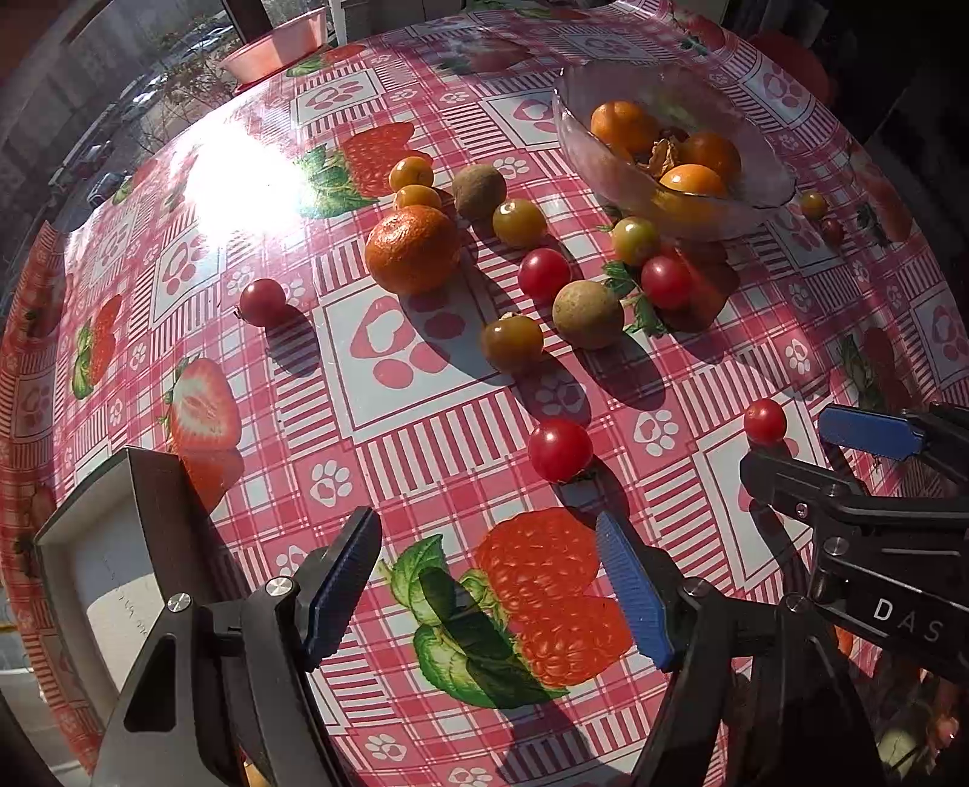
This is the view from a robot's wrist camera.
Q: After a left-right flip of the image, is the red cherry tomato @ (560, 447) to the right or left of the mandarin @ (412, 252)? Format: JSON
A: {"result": "left"}
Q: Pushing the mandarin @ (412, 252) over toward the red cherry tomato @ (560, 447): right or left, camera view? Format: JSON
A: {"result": "right"}
